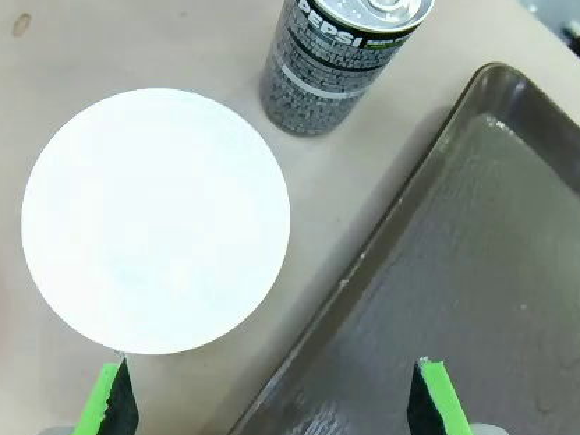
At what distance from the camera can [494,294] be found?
271 millimetres

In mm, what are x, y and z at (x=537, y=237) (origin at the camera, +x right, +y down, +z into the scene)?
(151, 11, 284)

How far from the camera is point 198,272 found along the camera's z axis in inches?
8.10

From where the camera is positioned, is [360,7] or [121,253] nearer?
[360,7]

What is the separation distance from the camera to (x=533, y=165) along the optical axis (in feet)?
0.965

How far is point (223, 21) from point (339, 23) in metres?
0.134

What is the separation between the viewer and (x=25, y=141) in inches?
9.69

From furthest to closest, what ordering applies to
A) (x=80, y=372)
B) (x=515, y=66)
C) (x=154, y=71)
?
(x=515, y=66)
(x=154, y=71)
(x=80, y=372)

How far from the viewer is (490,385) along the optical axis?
0.260m

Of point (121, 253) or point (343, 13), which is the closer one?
point (343, 13)

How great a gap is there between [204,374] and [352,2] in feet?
0.598

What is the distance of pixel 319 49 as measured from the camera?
0.612ft

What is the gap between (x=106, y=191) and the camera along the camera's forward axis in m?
0.205

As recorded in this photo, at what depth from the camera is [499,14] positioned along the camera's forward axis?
31.8cm

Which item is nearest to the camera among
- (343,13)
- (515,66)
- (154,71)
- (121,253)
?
(343,13)

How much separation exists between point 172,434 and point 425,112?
0.747ft

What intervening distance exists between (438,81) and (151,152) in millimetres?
182

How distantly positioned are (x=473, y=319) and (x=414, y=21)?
16.9 centimetres

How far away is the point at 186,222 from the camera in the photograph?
21.1 centimetres

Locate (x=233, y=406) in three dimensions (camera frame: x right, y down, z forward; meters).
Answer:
(-0.028, 0.094, 0.240)

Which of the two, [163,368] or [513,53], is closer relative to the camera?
[163,368]

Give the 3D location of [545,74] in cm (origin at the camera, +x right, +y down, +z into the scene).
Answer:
(18.0, -10.0, 31.6)

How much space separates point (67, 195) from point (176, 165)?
0.160ft
